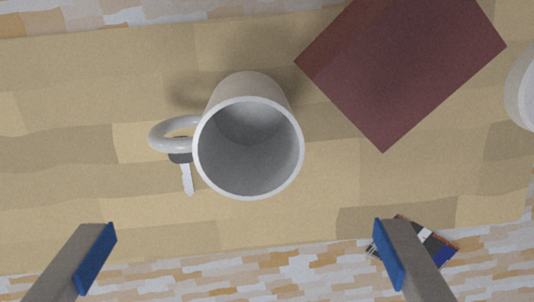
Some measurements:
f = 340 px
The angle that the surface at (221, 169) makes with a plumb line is 0°.
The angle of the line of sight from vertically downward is 22°.
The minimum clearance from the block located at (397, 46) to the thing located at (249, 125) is 2.2 cm.
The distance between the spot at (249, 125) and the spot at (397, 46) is 13.8 cm.
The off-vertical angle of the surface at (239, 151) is 0°.
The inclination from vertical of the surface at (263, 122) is 90°.
